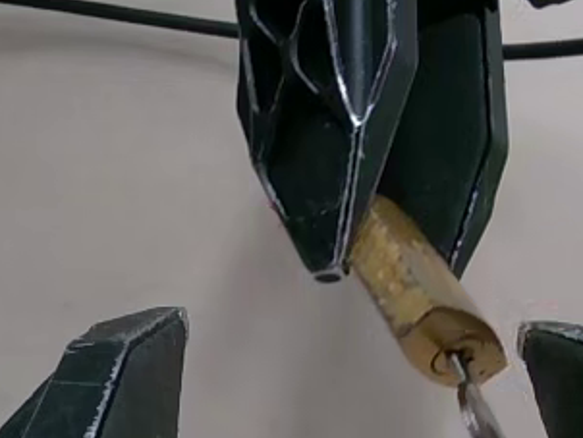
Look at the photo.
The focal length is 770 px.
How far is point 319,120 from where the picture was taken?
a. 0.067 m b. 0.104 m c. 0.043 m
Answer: b. 0.104 m
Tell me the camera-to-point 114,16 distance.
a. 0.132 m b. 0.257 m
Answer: b. 0.257 m
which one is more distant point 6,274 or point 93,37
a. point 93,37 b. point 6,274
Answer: a. point 93,37
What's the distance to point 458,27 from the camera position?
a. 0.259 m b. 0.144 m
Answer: b. 0.144 m
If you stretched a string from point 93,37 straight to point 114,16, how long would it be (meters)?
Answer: 0.010 m
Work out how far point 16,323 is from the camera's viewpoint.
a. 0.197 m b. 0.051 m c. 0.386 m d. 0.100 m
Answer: a. 0.197 m
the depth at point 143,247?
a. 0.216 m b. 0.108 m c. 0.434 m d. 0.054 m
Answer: a. 0.216 m
